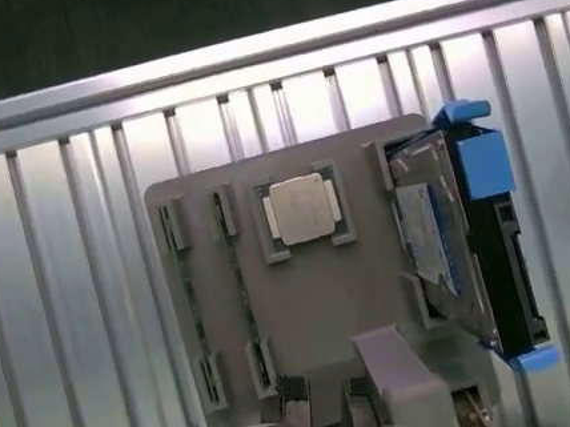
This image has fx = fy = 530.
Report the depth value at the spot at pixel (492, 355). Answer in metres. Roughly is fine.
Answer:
Roughly 0.38 m
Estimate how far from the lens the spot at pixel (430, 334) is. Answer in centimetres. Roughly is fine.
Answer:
Roughly 37 cm
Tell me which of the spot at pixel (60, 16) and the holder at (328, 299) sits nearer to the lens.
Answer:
The holder at (328, 299)
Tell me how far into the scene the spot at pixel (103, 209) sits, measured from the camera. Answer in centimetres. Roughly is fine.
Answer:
Roughly 38 cm
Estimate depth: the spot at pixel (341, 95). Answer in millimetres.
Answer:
Roughly 379 mm
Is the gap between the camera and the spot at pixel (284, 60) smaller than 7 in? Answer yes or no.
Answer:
No
